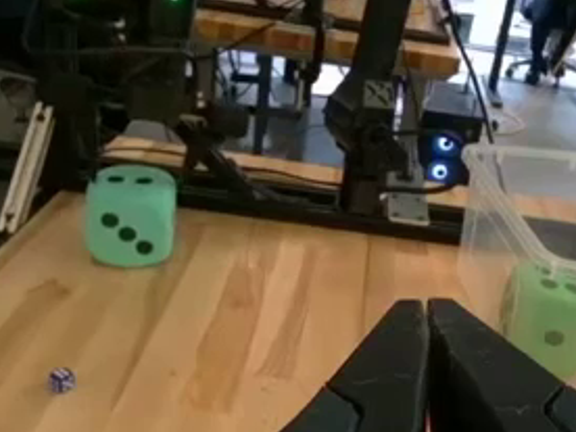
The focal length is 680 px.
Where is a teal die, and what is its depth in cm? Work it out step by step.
Position in the image: (130, 193)
Endpoints: (130, 165), (130, 266)
Size in pixels = 266 − 165 = 101 px
True size ≈ 10.2 cm
Distance = focal length × true size ÷ size in pixels = 680 × 10.2 ÷ 101 = 68.7 cm
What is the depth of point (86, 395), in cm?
52.0
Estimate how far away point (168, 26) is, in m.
0.626
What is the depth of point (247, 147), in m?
2.968
